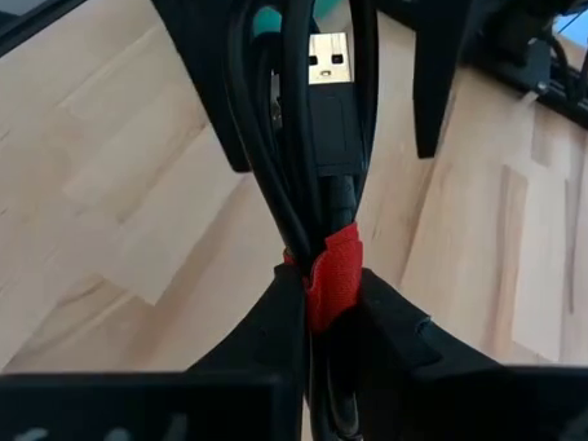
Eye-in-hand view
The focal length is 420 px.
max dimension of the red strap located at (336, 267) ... 2.1 cm
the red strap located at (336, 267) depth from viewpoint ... 8.8 cm
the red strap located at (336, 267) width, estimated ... 1.0 cm
